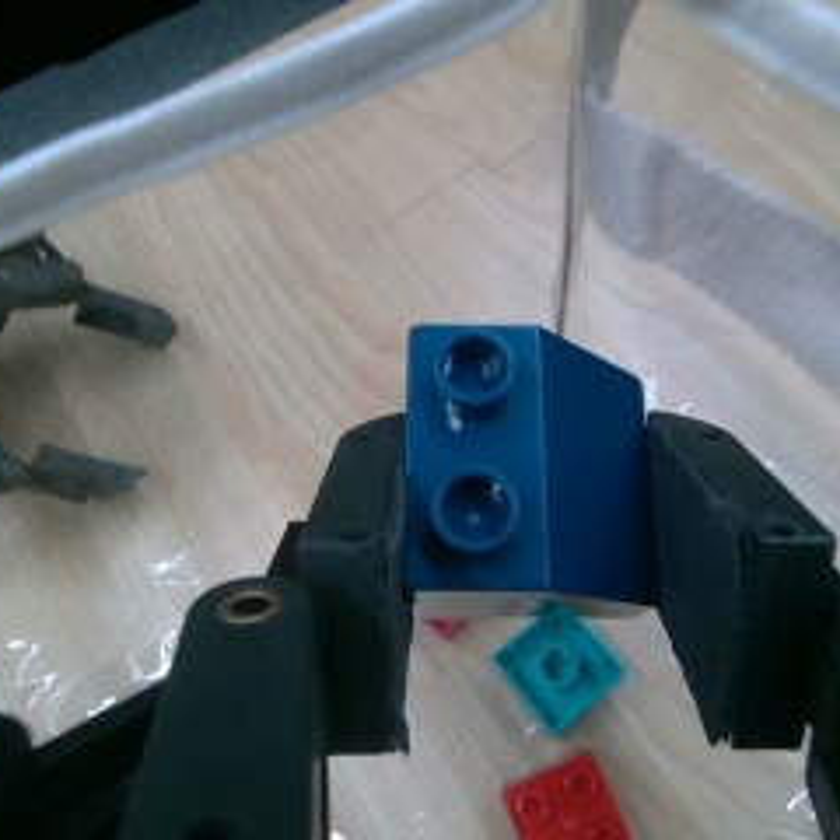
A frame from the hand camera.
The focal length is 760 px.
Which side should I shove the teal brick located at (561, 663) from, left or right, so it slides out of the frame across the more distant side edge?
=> right
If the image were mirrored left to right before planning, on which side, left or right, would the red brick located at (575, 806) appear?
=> left
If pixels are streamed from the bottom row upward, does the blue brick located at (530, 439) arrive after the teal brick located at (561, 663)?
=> yes
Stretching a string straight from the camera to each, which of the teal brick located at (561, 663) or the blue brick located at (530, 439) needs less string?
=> the blue brick
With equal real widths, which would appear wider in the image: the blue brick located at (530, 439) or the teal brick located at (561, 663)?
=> the blue brick
